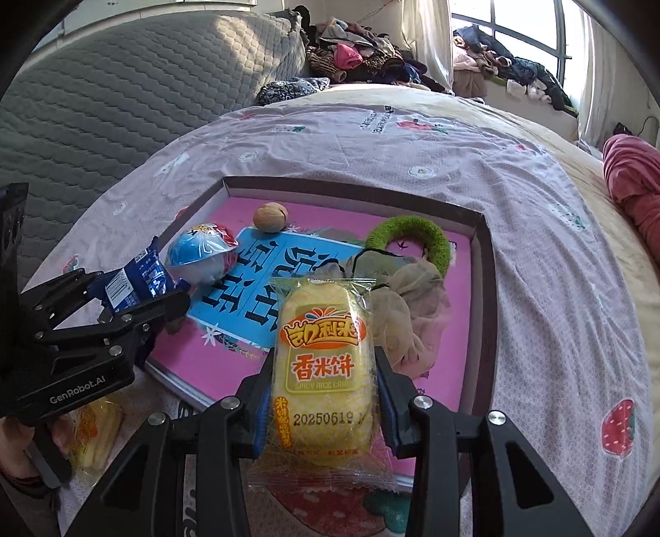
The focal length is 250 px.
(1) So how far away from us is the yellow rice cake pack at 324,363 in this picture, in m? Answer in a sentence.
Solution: The yellow rice cake pack at 324,363 lies at roughly 0.092 metres from the camera.
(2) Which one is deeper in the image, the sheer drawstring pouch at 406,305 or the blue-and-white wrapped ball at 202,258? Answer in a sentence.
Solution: Comparing how far the blue-and-white wrapped ball at 202,258 and the sheer drawstring pouch at 406,305 are from the camera, the farther is the blue-and-white wrapped ball.
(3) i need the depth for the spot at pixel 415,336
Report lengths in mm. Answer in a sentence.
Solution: The spot at pixel 415,336 is at a depth of 124 millimetres.
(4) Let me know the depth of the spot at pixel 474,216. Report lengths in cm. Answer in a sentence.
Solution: The spot at pixel 474,216 lies at roughly 20.1 centimetres from the camera.
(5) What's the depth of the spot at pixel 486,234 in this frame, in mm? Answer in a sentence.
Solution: From the lens, the spot at pixel 486,234 is about 185 millimetres away.
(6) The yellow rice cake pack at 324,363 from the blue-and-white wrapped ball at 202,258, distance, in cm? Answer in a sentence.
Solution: The real-world distance between the yellow rice cake pack at 324,363 and the blue-and-white wrapped ball at 202,258 is approximately 13.2 centimetres.
